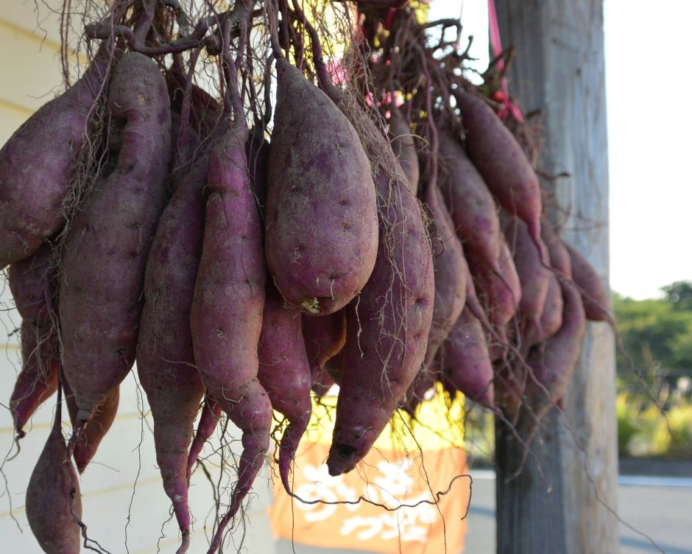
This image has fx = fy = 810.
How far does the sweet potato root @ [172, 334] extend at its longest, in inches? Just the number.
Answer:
8.7
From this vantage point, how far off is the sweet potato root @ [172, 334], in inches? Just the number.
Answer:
17.6
